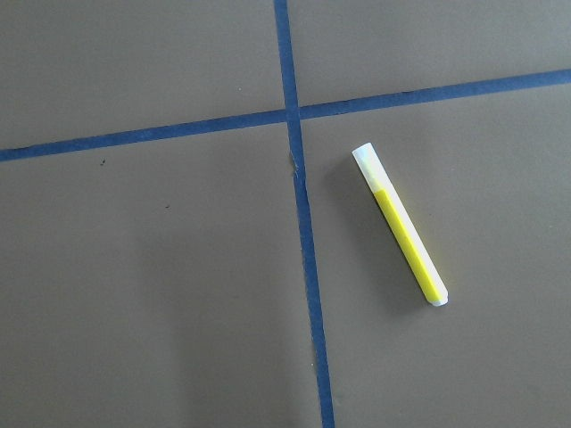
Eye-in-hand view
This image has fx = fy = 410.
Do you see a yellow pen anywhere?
Yes
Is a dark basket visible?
No
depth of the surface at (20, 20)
339 mm
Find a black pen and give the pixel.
Can't see any black pen
